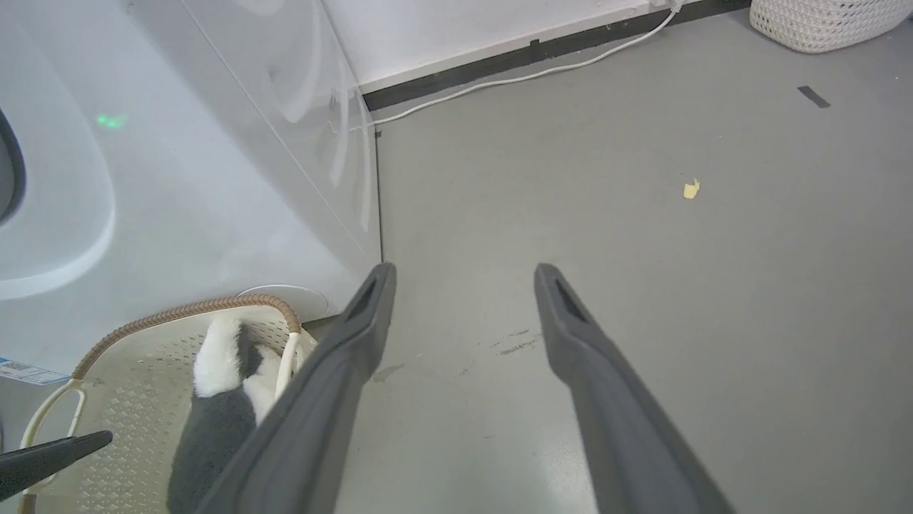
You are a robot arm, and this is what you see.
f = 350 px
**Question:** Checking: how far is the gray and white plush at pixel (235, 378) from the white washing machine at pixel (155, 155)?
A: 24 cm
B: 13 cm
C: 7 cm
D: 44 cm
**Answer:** A

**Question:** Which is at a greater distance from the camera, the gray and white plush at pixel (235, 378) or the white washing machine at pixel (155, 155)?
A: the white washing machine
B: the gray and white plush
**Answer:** B

